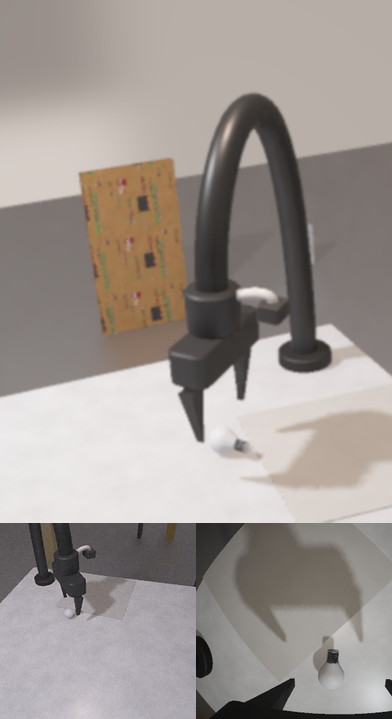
Would the point at (324, 612) be farther from the viewpoint than the point at (253, 625)? Yes or no?
=> No
How far does the point at (375, 691) lie from the point of view of this shot?
=> Around 19.8 cm
What's the distance to the bulb at (331, 671) from the camera position?
=> Around 18.3 cm
How far is the point at (253, 625) located from the bulb at (331, 671)?
=> Around 14.4 cm
How far is the point at (265, 654) from where the picture was taken?
=> Around 24.1 cm
